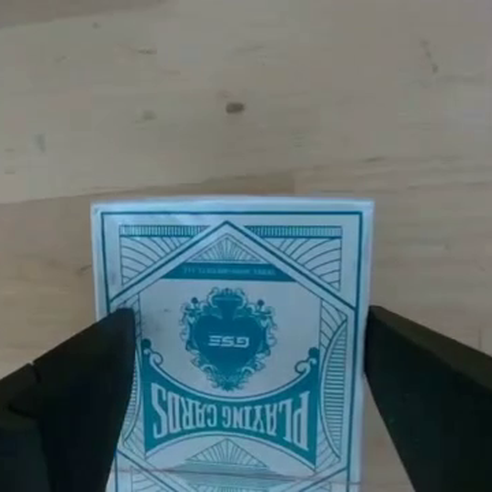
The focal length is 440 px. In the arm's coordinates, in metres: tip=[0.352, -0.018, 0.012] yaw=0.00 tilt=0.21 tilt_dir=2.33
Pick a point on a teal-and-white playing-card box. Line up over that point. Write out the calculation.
Teal-and-white playing-card box: pixel (238, 272)
Spot straight below the gripper: (245, 323)
Error right in the picture ≈ -0.001 m
Error up in the picture ≈ 0.016 m
Picture right, in the arm's axes = (cos(yaw), sin(yaw)) = (cos(0.00), sin(0.00)) = (1.000, 0.000)
Picture up, in the arm's axes = (-sin(yaw), cos(yaw)) = (0.000, 1.000)
Move = error right × picture right + error up × picture up = -0.001 × (1.000, 0.000) + 0.016 × (0.000, 1.000) = (-0.001, 0.016) m
Goal = tip + move = (0.352, -0.018) + (-0.001, 0.016) = (0.351, -0.002) m
Length of the move = √((-0.001)² + 0.016²) = 0.016 m
Lined up before the move (within 0.02 m)? 0.016 < 0.02, so yes
